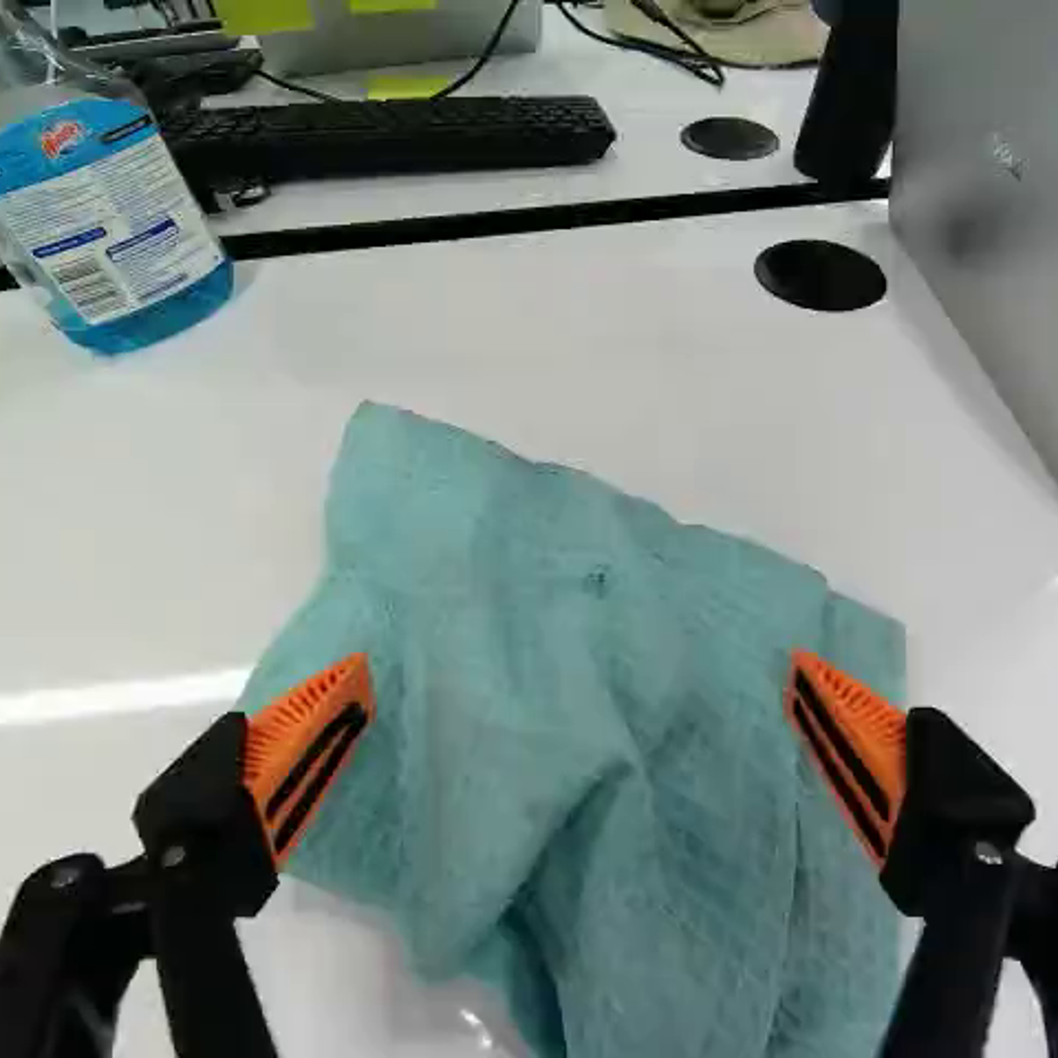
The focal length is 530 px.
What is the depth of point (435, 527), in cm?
20.5
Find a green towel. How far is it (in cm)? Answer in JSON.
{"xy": [585, 816], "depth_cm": 14.3}
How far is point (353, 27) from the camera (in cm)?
54.6
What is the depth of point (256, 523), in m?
0.254
